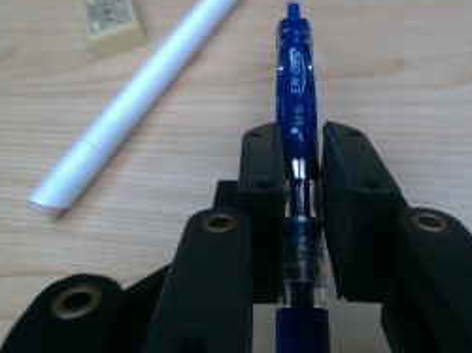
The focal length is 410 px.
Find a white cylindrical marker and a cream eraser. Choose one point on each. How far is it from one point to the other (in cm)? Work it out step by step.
White cylindrical marker: pixel (55, 193), depth ≈ 13.7 cm
Cream eraser: pixel (112, 19), depth ≈ 17.8 cm
Gap in the image plane ≈ 7.1 cm
Depth gap = 17.8 − 13.7 = 4.1 cm
Straight-line distance = √(gap in the image plane² + depth gap²) = √(7.1² + 4.1²) = 8.2 cm
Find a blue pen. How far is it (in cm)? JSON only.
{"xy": [303, 335], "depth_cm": 8.3}
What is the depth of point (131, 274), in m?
0.132
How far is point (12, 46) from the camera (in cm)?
19.4
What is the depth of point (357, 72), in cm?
16.7
